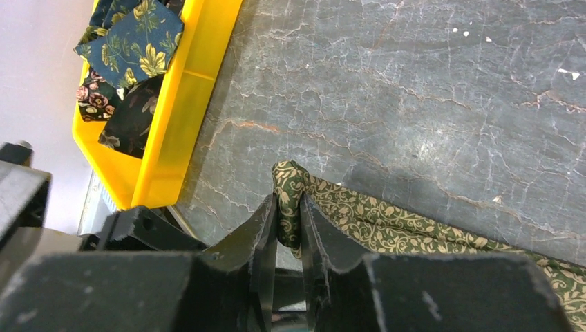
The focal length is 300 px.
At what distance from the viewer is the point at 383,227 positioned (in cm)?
17.7

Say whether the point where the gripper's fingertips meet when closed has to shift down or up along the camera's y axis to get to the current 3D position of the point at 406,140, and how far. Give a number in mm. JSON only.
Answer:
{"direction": "up", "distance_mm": 35}

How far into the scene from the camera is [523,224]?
167 mm

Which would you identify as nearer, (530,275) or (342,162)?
(530,275)

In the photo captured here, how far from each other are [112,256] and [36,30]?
53.1cm

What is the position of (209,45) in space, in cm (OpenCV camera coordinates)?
(-8.4, -12.4, 30.4)

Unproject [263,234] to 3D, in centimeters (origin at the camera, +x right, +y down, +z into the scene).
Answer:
(-0.9, 2.1, 9.3)

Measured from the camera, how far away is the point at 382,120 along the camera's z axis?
21.8cm

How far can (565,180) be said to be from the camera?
15.6 centimetres

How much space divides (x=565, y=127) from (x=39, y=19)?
0.570 meters

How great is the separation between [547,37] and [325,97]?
14.3 centimetres

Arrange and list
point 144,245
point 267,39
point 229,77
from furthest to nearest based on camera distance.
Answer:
point 229,77 > point 267,39 > point 144,245

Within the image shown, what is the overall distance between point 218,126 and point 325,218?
10.02 inches

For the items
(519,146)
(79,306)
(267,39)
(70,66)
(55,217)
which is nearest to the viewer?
(79,306)

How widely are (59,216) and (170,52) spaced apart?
0.494m

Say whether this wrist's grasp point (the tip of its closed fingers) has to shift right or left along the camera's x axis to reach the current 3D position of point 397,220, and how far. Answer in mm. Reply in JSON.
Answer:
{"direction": "right", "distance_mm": 64}

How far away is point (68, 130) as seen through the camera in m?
0.501

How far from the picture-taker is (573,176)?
0.155 metres

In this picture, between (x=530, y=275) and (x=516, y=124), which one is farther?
(x=516, y=124)

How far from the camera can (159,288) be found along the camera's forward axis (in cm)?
3.2

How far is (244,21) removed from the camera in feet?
1.021

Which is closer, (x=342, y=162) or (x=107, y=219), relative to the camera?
(x=107, y=219)

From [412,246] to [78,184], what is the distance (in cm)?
61.7

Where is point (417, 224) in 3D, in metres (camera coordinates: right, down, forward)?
(0.074, 0.034, 0.176)

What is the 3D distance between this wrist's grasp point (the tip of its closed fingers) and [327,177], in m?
0.104

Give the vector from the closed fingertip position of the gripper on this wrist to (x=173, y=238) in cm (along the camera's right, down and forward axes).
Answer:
(-6.0, 2.1, 0.5)

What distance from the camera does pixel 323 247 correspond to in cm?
8.2
